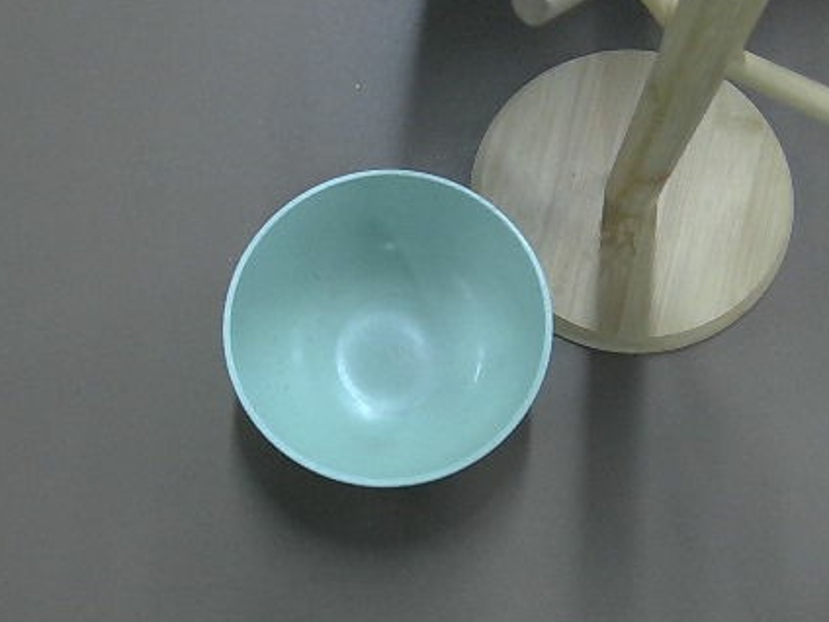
**Question:** Is it false that the wooden stand seen at (640,175) sits left of the photo's centre?
**Answer:** Yes.

**Question:** Suppose the wooden stand seen at (640,175) gets nudged to the left in the picture; would it end up more centred?
**Answer:** Yes.

